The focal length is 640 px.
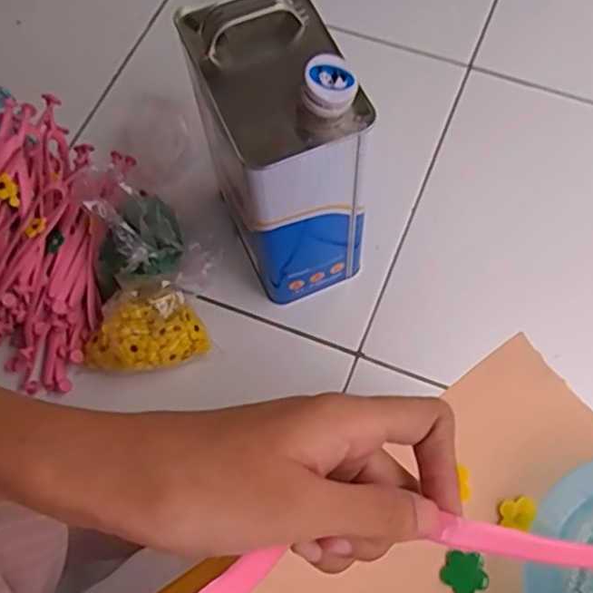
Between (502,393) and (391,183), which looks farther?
(391,183)

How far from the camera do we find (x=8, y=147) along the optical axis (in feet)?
1.915

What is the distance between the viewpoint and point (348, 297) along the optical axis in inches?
25.91

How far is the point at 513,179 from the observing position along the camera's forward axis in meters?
0.709

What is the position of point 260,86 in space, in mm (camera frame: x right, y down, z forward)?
(-27, -160, 492)

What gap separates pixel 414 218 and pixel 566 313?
0.612ft

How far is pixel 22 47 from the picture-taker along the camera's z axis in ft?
2.715

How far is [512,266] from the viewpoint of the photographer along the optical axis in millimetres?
668

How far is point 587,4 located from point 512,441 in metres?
0.675

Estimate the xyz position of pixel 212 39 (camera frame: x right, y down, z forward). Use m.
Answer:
(-0.062, -0.193, 0.485)

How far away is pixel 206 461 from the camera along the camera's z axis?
18.1 cm

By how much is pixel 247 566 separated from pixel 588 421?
249mm

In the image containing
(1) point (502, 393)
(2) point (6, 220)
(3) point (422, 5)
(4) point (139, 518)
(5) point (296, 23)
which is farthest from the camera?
(3) point (422, 5)

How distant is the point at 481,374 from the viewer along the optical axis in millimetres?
364

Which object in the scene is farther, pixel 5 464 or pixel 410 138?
pixel 410 138

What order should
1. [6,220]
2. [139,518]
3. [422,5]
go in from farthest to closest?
[422,5]
[6,220]
[139,518]

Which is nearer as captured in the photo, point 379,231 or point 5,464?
point 5,464

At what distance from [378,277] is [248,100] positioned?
256mm

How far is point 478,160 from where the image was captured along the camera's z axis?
28.26 inches

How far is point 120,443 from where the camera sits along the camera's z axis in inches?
7.30

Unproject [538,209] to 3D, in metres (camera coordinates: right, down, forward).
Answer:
(0.267, -0.096, 0.691)

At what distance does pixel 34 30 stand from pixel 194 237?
0.390 m

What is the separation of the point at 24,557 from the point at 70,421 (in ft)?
0.348
